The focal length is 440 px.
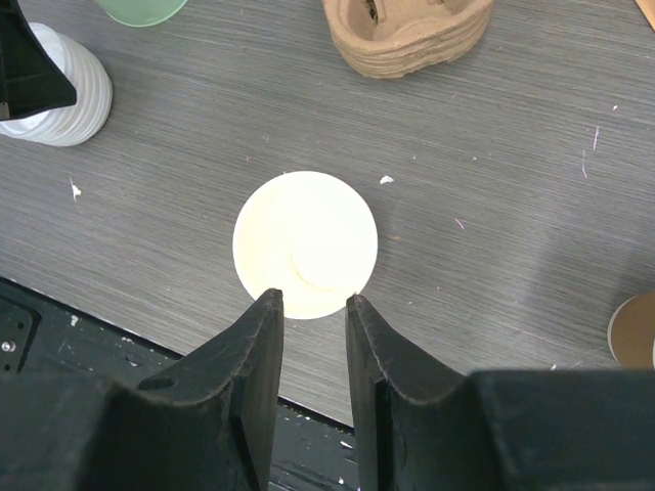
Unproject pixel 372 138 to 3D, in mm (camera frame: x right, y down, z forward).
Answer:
(35, -84, 351)

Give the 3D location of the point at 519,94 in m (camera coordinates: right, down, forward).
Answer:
(0.143, -0.113, 0.332)

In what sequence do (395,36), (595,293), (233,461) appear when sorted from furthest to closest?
(595,293) → (395,36) → (233,461)

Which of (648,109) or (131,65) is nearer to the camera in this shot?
(648,109)

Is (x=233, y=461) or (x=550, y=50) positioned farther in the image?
(x=550, y=50)

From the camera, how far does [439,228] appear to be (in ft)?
1.108

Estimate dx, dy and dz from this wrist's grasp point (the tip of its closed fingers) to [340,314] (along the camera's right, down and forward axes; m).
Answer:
(0.015, 0.034, 0.199)

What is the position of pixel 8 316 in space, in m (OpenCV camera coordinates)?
(-0.289, 0.065, 0.393)

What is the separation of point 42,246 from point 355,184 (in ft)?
0.962

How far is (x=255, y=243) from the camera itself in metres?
0.289

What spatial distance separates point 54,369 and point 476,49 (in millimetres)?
447

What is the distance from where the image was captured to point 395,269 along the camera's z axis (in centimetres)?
34.2

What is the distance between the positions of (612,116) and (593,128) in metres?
0.015

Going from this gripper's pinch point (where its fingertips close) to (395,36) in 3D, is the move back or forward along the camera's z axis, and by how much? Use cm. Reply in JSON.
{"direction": "forward", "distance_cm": 12.4}

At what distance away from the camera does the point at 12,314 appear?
1.286 ft

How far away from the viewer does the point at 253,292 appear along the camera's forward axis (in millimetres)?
269

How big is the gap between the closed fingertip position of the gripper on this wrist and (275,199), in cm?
14.6

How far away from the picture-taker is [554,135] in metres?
0.326

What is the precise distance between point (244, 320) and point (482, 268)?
0.255 m

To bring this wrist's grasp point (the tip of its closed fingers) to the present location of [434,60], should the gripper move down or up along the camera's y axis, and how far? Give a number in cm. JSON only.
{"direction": "up", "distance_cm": 14.3}

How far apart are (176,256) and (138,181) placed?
0.076 meters

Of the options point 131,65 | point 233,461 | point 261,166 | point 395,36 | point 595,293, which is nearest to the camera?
point 233,461

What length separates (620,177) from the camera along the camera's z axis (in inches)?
12.47

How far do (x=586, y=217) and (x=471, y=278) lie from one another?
0.092m

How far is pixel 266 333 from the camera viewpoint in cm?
10.5

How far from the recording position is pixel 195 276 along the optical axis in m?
0.372
